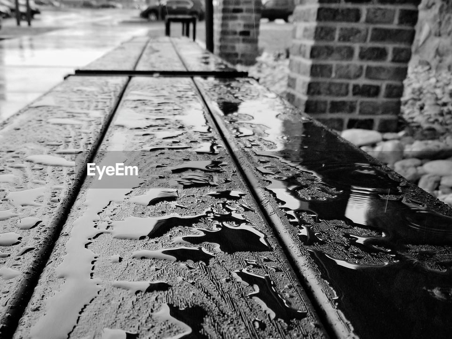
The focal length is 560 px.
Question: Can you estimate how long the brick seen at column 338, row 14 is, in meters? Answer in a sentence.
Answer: That's around 0.18m.

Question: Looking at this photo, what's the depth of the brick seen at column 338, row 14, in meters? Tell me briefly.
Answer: Approximately 2.36m.

